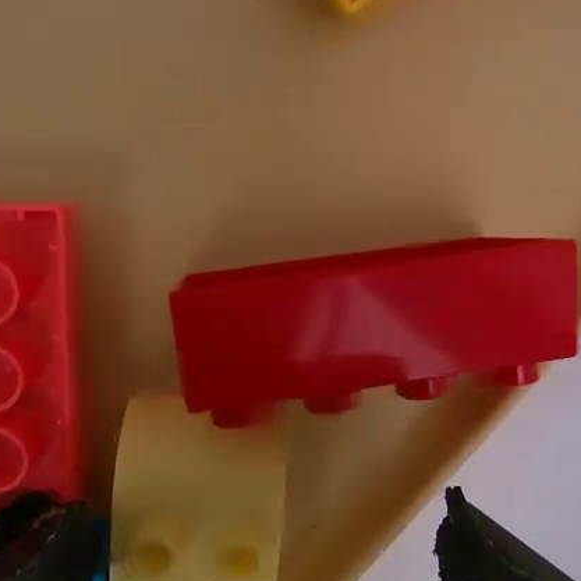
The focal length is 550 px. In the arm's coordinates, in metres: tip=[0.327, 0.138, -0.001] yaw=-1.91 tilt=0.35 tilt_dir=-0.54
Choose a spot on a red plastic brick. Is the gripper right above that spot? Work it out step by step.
Red plastic brick: pixel (381, 318)
Where the gripper would land: (262, 520)
Offset right in the image ≈ 0.019 m
Offset up in the image ≈ 0.037 m
Image right, in the arm's axes = (cos(yaw), sin(yaw)) = (cos(-1.91), sin(-1.91)) = (-0.333, -0.943)
Image up, in the arm's axes = (-sin(yaw), cos(yaw)) = (0.943, -0.333)
Move = offset right × image right + offset up × image up = 0.019 × (-0.333, -0.943) + 0.037 × (0.943, -0.333) = (0.029, -0.030) m
Goal = tip + move = (0.327, 0.138) + (0.029, -0.030) = (0.356, 0.108) m
Length of the move = √(0.029² + (-0.030)²) = 0.042 m
Lined up (within 0.02 m)? 0.042 ≥ 0.02, so no
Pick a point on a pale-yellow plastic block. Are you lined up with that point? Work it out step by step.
Pale-yellow plastic block: pixel (198, 503)
Where the gripper would land: (262, 520)
Offset right in the image ≈ -0.012 m
Offset up in the image ≈ 0.003 m
Image right, in the arm's axes = (cos(yaw), sin(yaw)) = (cos(-1.91), sin(-1.91)) = (-0.333, -0.943)
Image up, in the arm's axes = (-sin(yaw), cos(yaw)) = (0.943, -0.333)
Move = offset right × image right + offset up × image up = -0.012 × (-0.333, -0.943) + 0.003 × (0.943, -0.333) = (0.007, 0.010) m
Goal = tip + move = (0.327, 0.138) + (0.007, 0.010) = (0.334, 0.148) m
Length of the move = √(0.007² + 0.010²) = 0.012 m
Lined up (within 0.02 m)? 0.012 < 0.02, so yes
